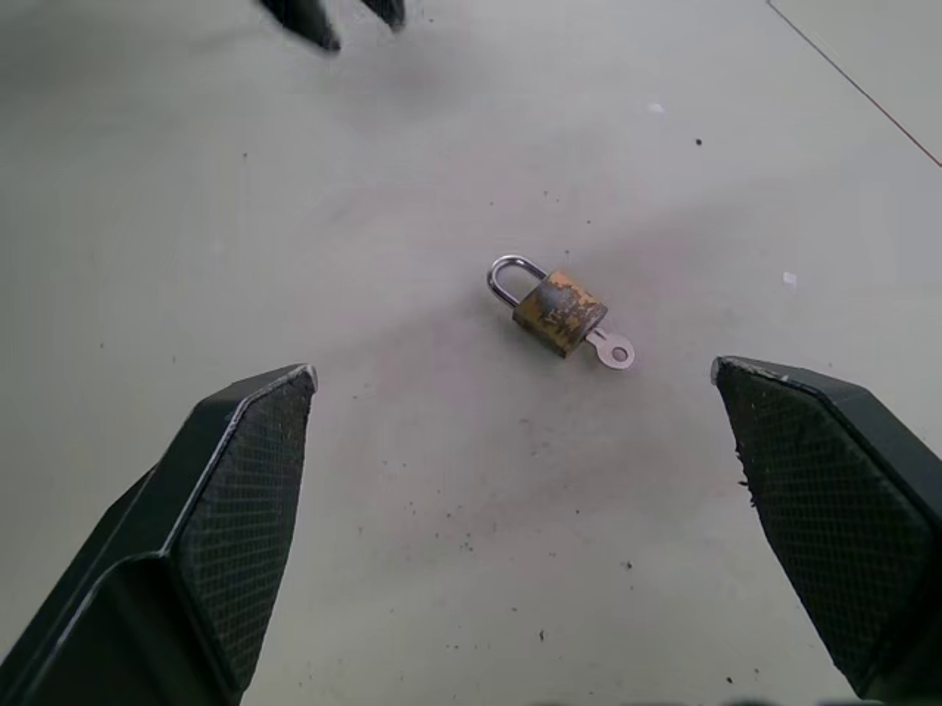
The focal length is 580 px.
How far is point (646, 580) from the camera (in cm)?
15.0
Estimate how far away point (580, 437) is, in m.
0.182
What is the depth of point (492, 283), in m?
0.205
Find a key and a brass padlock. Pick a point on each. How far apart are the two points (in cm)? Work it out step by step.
Key: pixel (615, 352), depth ≈ 19.6 cm
Brass padlock: pixel (557, 312), depth ≈ 19.6 cm
Gap across the image ≈ 2.4 cm
Depth gap = 19.6 − 19.6 = 0.0 cm
Distance = √(gap across the image² + depth gap²) = √(2.4² + 0.0²) = 2.4 cm
